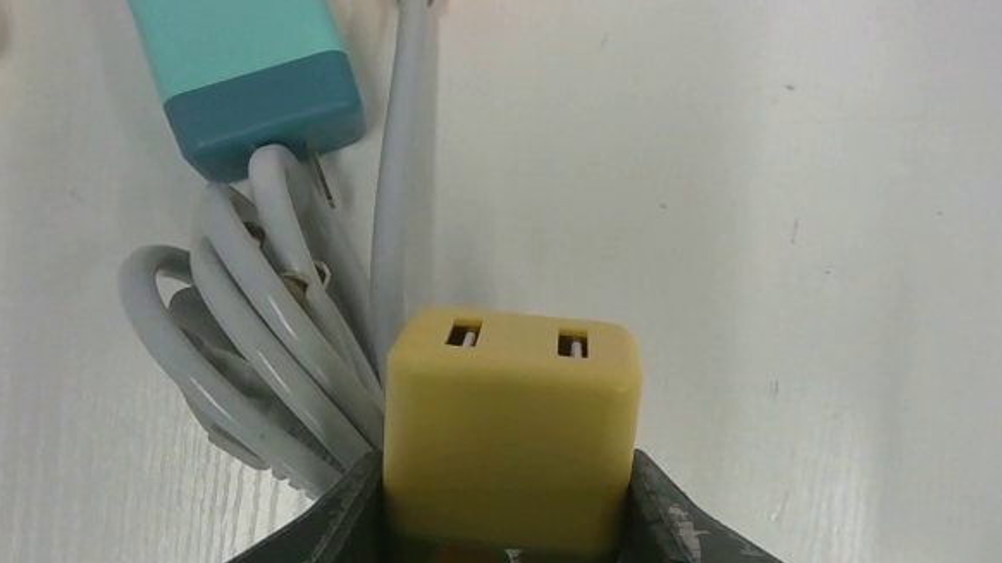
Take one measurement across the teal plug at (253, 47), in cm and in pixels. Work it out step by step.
Actual size ≈ 4.0 cm
Edges: (156, 80), (332, 21)
Size in pixels = √((332 − 156)² + (80 − 21)²) = 186 px
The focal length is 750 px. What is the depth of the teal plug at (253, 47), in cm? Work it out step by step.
Depth = focal length × actual size / size in pixels = 750 × 4.0 / 186 = 16.1 cm
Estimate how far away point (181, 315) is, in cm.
15.8
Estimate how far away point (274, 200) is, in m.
0.158
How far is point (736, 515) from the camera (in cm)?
20.5
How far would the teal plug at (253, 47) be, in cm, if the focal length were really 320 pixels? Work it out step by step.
Depth = focal length × actual size / size in pixels = 320 × 4.0 / 186 = 6.9 cm
